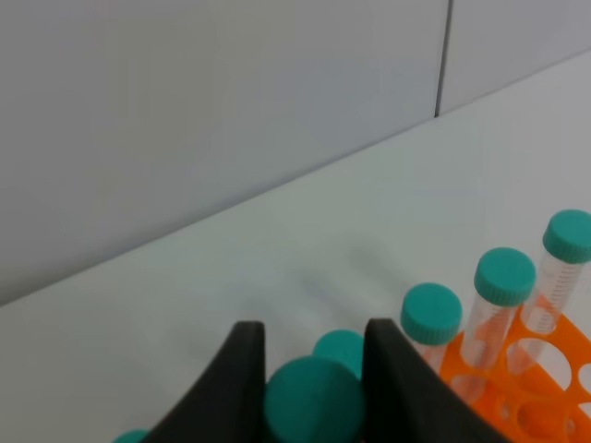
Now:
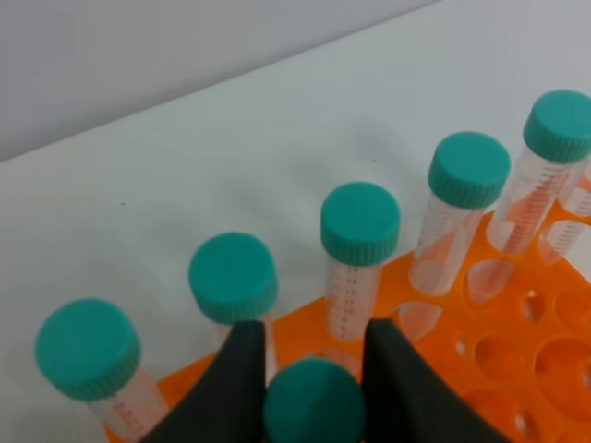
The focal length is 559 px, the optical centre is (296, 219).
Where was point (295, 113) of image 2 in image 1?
[290, 231]
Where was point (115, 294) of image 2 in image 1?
[133, 413]
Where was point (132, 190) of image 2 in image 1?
[147, 311]
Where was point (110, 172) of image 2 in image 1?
[127, 294]
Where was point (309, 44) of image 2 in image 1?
[302, 165]
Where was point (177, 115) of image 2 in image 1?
[186, 238]
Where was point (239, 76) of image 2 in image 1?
[240, 198]
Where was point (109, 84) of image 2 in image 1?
[127, 215]
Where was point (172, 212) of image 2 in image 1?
[182, 331]
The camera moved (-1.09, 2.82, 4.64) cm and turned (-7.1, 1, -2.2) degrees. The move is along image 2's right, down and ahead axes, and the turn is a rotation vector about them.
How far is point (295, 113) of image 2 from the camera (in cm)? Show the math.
Same point in image 1: (290, 231)
Lens distortion: small
Corrected for the turn = (290, 231) rotated by (7.1, -1, 2.2) degrees = (281, 161)
Parallax in y = 161 - 113 = 48 px
Pixels from centre = 161 - 219 = -58 px
Depth = (focal length * move down - pixels from centre * move ahead) / parallax = (559 * 2.82 - (-58) * 4.64) / 48 = (1576.38 - (-269.12)) / 48 = 1845.5 / 48 = 38.4 cm
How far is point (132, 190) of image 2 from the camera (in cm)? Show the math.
Same point in image 1: (147, 311)
Lens distortion: small
Corrected for the turn = (147, 311) rotated by (7.1, -1, 2.2) degrees = (136, 235)
Parallax in y = 235 - 190 = 45 px
Pixels from centre = 235 - 219 = 16 px
Depth = (focal length * move down - pixels from centre * move ahead) / parallax = (559 * 2.82 - 16 * 4.64) / 45 = (1576.38 - 74.24) / 45 = 1502.14 / 45 = 33.4 cm
